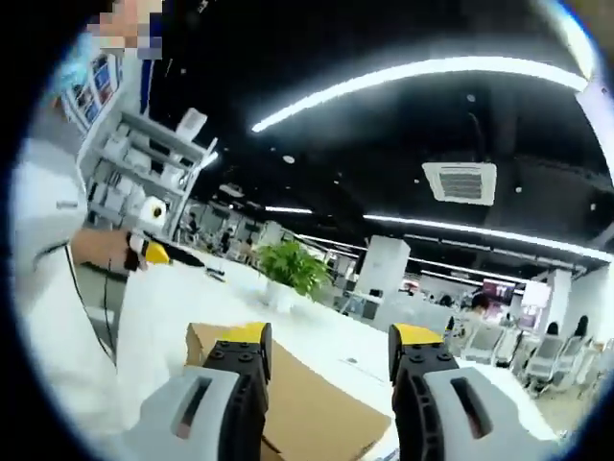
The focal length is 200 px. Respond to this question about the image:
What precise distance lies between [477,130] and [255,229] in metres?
5.548

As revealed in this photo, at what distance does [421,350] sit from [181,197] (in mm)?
2371

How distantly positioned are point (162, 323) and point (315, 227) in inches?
211.84

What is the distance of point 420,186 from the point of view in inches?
113.24

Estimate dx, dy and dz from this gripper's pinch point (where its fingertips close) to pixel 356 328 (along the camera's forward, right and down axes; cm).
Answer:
(84.2, 16.3, 44.5)

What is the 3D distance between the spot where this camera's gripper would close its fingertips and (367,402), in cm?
36.7

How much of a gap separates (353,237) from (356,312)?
7.309ft

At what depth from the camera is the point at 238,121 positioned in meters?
2.640

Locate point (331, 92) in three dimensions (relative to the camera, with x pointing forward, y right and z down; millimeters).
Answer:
(1623, 80, -1375)

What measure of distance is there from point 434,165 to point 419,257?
3.969 m

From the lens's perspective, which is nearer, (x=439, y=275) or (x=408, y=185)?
(x=408, y=185)

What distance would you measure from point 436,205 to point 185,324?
12.111ft

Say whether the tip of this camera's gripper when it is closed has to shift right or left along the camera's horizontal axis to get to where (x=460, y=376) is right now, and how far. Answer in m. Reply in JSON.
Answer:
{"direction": "right", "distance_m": 0.039}

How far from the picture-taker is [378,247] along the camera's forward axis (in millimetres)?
5435

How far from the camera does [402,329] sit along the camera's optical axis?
9.4 centimetres

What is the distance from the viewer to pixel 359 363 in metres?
0.529

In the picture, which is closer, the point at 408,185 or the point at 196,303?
the point at 196,303

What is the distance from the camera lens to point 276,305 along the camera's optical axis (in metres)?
0.847

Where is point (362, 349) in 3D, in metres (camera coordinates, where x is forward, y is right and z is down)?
(0.677, 0.150, 0.443)

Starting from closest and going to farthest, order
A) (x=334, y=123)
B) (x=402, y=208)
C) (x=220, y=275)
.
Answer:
(x=220, y=275), (x=334, y=123), (x=402, y=208)

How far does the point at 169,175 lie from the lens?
1739 mm

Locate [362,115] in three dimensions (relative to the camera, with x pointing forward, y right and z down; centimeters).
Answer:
(202.5, 45.1, -136.5)

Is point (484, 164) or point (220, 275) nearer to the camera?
point (220, 275)

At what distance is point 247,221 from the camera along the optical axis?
5597mm

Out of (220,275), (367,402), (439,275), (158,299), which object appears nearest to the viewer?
(367,402)

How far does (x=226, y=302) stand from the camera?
2.241 ft

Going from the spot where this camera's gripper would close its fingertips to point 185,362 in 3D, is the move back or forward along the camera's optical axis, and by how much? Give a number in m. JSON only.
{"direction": "forward", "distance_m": 0.113}
